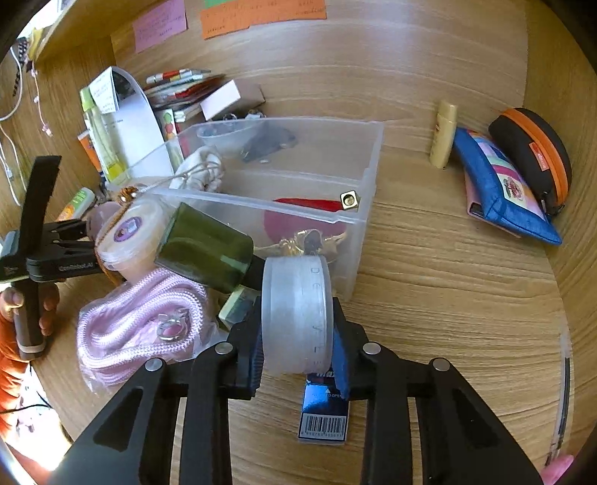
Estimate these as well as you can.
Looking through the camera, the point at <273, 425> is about 10.6 centimeters away.
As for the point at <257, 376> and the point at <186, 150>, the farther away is the point at <186, 150>.
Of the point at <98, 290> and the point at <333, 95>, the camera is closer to the point at <98, 290>.
